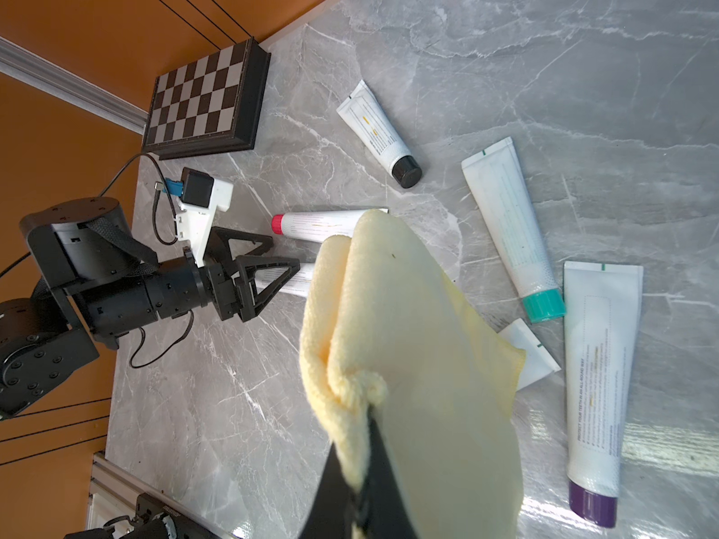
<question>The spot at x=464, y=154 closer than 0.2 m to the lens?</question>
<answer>no</answer>
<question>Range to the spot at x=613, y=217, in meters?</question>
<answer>roughly 0.25 m</answer>
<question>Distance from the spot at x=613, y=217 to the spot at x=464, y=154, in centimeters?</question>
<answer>roughly 14 cm</answer>
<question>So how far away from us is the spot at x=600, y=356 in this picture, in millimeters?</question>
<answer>roughly 229 mm</answer>
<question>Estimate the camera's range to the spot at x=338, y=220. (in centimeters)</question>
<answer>roughly 37 cm</answer>
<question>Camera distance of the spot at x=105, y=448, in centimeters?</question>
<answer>roughly 63 cm</answer>
